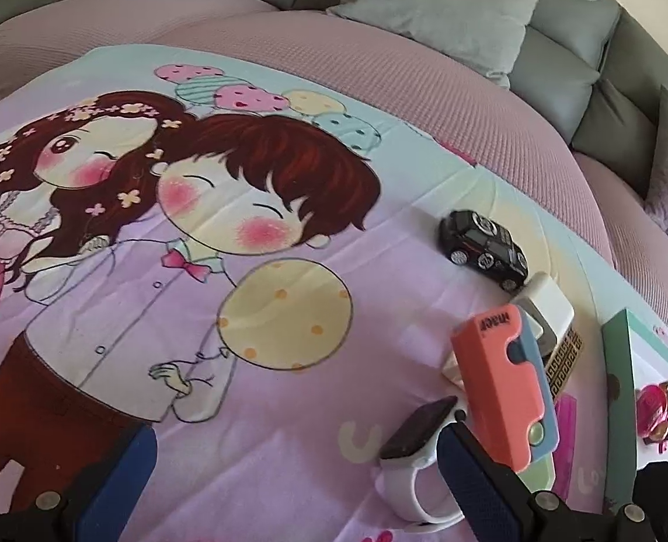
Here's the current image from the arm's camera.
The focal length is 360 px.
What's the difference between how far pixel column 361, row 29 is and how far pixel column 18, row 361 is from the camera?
0.47 m.
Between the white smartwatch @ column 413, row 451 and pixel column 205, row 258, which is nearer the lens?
The white smartwatch @ column 413, row 451.
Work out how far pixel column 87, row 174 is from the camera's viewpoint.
0.18 m.
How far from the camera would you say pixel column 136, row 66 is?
0.28 m.
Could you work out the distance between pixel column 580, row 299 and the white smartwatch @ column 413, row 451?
0.23 m.
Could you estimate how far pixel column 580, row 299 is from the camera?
0.25 m.
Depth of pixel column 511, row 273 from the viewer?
0.22 m.
